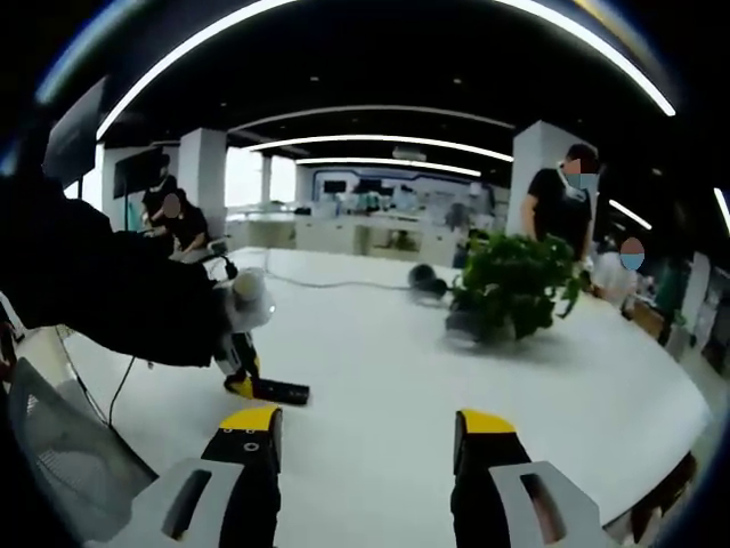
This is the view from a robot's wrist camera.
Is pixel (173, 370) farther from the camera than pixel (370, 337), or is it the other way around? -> pixel (370, 337)
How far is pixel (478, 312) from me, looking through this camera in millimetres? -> approx. 494 mm
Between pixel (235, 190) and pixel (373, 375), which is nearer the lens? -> pixel (373, 375)
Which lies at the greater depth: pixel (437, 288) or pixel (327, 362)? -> pixel (437, 288)
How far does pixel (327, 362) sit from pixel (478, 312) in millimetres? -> approx. 338 mm
